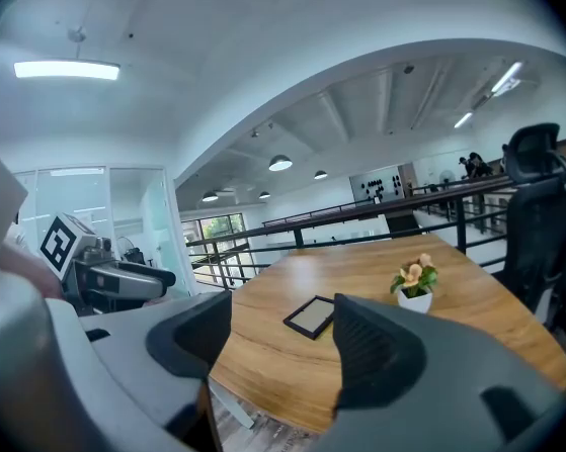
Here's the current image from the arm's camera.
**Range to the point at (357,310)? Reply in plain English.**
The camera sees the point at (357,310) at a depth of 2.7 inches.

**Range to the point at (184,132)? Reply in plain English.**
The camera sees the point at (184,132) at a depth of 80.1 inches.

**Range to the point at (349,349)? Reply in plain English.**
The camera sees the point at (349,349) at a depth of 2.8 inches.

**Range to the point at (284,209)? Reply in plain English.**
The camera sees the point at (284,209) at a depth of 265.1 inches.

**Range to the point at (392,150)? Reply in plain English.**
The camera sees the point at (392,150) at a depth of 176.7 inches.

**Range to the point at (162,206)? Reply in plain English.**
The camera sees the point at (162,206) at a depth of 87.6 inches.

